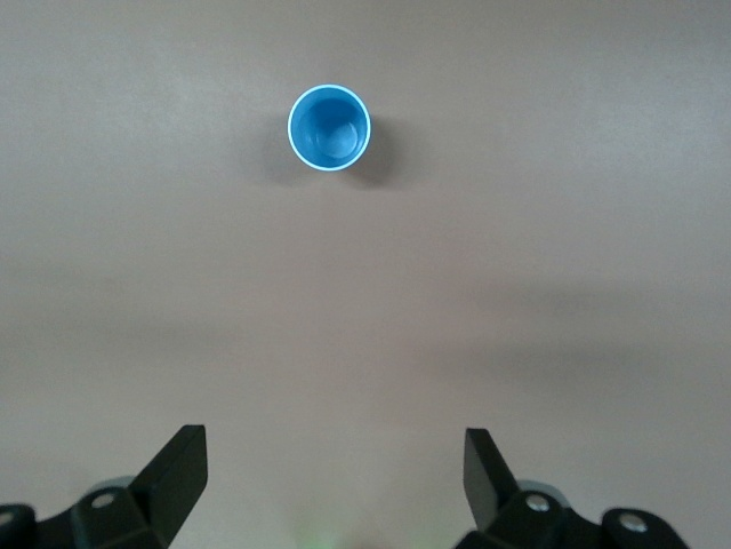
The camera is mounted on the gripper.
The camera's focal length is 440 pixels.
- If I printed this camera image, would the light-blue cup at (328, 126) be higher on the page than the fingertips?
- yes
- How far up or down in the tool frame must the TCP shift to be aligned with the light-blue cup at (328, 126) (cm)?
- 19.2 centimeters up
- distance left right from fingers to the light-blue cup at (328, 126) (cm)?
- 3.2 centimeters to the left
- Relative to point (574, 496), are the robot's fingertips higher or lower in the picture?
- higher
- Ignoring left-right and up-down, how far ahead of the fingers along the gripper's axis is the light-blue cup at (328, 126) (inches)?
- 14.8 inches
